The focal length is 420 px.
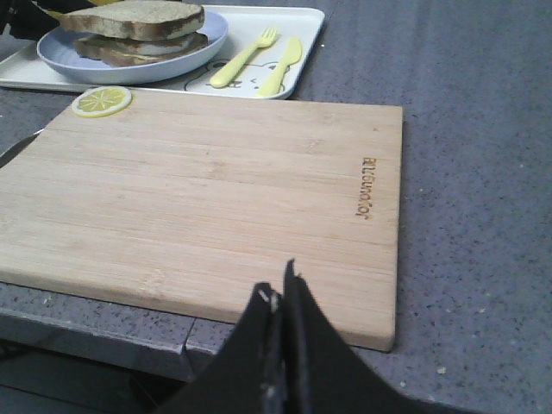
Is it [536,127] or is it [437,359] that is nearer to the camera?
[437,359]

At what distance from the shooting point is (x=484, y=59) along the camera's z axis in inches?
19.44

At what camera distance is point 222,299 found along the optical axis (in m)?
0.248

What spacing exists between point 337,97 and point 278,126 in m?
0.101

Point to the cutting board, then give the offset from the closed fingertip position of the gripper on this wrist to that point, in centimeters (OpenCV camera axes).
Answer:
(216, 190), offset (-4.6, -3.7, 20.4)

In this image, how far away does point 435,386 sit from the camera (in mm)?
220

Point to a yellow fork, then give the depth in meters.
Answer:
[242, 56], 0.517 meters

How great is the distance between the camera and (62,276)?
269mm

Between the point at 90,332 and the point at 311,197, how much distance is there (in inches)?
6.60

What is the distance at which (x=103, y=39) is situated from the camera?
0.513m

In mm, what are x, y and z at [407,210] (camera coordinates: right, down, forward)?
(100, 10, 316)

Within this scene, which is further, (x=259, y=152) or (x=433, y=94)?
(x=433, y=94)

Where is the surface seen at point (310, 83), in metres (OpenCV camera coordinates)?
(0.042, -0.128, 0.477)

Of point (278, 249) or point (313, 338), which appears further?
point (278, 249)

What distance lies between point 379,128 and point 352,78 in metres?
0.131

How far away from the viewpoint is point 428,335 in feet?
0.791

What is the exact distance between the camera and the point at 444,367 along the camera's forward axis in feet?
0.744

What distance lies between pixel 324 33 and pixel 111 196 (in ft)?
1.295

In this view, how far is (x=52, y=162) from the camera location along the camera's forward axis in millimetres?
360
